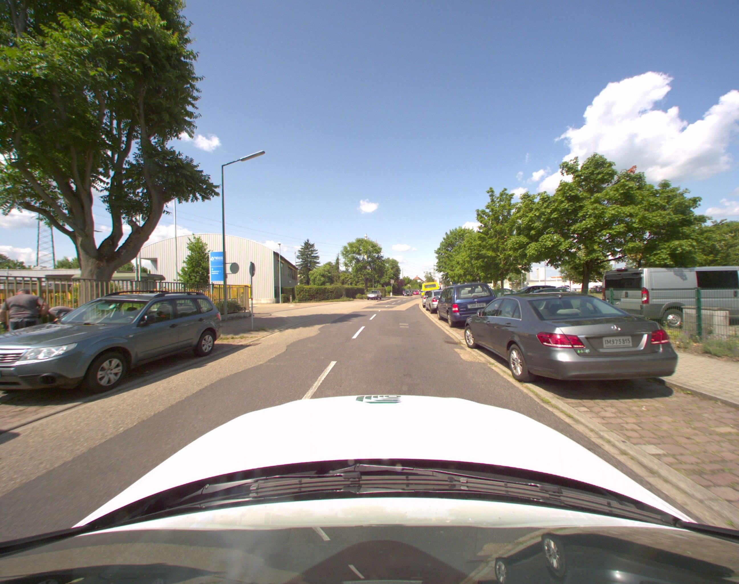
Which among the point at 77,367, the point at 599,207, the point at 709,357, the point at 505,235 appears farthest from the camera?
the point at 505,235

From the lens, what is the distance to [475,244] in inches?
841

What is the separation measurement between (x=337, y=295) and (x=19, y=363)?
3779 cm

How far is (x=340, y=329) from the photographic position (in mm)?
10758

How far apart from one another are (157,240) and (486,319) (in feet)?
142

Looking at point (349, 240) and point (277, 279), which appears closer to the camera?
point (277, 279)

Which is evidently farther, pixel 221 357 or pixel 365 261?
pixel 365 261

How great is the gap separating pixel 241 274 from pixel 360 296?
19.5m

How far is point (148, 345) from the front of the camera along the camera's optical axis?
5587mm

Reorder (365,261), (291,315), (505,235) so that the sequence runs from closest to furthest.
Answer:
(291,315) → (505,235) → (365,261)

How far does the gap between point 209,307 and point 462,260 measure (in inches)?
1163

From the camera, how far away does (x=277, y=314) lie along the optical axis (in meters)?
18.6

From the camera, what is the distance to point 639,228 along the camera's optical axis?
1050 cm

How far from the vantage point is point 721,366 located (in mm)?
4479

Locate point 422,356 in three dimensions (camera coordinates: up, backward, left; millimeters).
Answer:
(-1496, -6384, -1113)

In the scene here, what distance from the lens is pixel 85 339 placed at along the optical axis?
451 centimetres

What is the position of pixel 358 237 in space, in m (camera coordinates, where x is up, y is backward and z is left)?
(10.76, -56.57, 3.36)

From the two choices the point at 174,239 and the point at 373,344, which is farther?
the point at 174,239

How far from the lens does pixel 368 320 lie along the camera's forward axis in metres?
13.5

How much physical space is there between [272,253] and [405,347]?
3509cm

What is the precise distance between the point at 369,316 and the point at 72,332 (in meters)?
12.2

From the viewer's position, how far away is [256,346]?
8087 millimetres

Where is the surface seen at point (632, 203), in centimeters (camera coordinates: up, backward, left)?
(325, -1047, -977)
